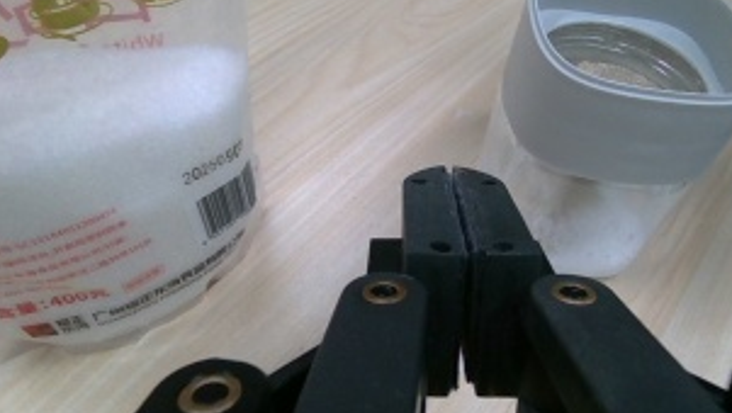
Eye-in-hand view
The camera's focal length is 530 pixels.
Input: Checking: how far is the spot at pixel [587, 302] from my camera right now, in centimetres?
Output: 7.1 centimetres.
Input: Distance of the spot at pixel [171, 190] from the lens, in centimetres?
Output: 16.5 centimetres.
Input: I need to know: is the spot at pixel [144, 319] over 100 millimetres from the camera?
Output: Yes.
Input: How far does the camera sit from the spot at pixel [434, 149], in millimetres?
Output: 271 millimetres.
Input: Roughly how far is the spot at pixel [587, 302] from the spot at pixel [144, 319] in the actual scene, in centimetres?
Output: 16.9 centimetres.
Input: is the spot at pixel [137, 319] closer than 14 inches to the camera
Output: Yes.
